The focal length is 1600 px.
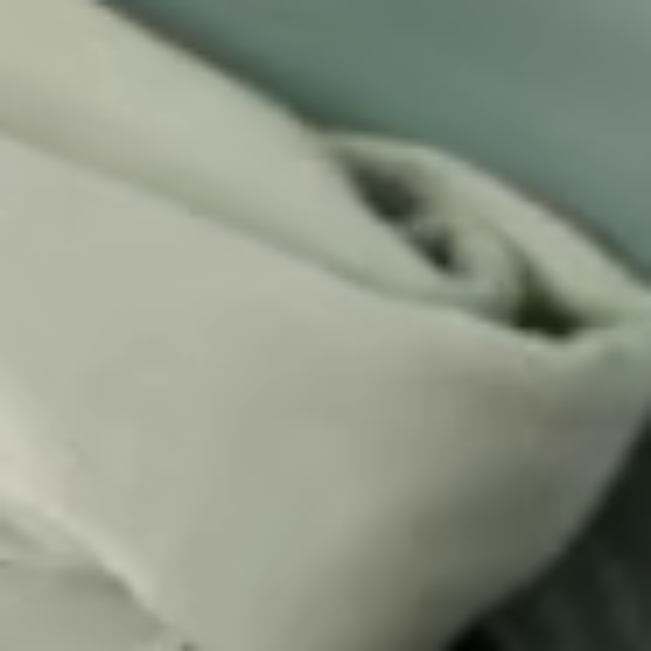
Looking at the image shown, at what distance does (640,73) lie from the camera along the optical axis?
0.400 feet

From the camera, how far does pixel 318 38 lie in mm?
144

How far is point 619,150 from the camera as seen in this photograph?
0.417 feet

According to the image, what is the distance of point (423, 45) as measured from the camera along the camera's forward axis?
0.443ft

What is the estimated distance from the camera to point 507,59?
0.13 metres
